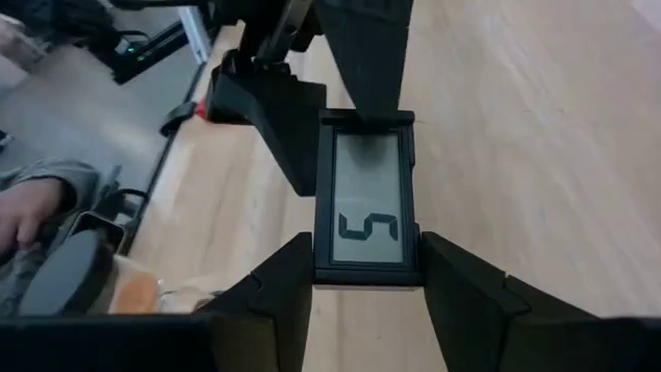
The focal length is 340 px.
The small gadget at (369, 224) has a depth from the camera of 4.1in.
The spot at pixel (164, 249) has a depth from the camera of 11.5in.
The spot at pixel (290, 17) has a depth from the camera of 6.1in.
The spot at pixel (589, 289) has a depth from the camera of 5.2in.
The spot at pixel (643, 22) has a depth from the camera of 7.2in.
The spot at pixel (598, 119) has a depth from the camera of 6.6in.
